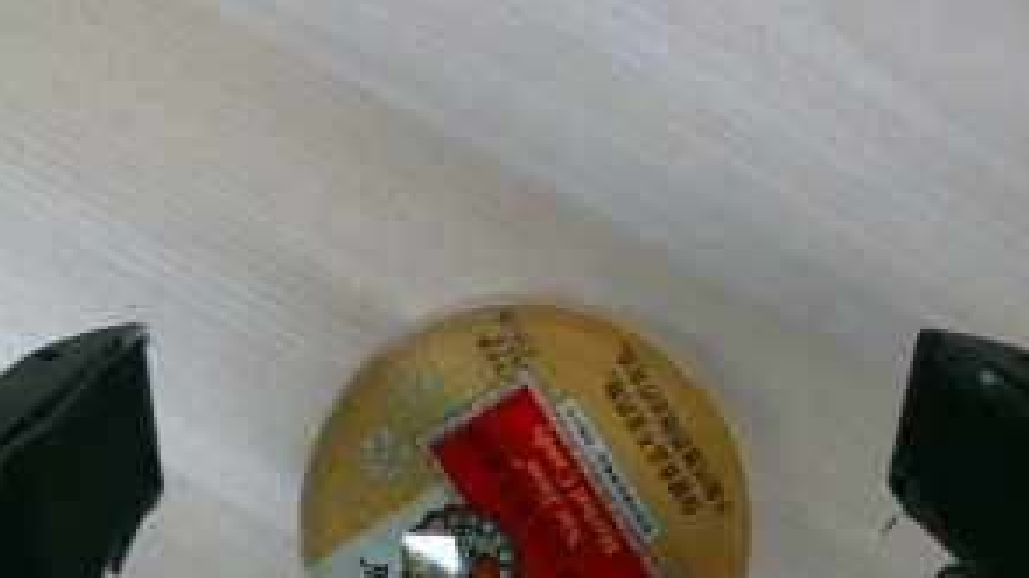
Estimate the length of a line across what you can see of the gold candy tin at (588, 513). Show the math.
Real size ≈ 7.0 cm
Edge pixels: (302, 513), (747, 513)
Apparent size = 747 - 302 = 445 px
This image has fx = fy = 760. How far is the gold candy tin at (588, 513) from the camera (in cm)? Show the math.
Depth = focal length × real size / apparent size = 760 × 7.0 / 445 = 12.0 cm
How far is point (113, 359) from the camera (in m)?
0.08
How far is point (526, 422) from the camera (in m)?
0.12
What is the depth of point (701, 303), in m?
0.14
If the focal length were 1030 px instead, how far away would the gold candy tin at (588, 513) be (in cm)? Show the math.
Depth = focal length × real size / apparent size = 1030 × 7.0 / 445 = 16.2 cm
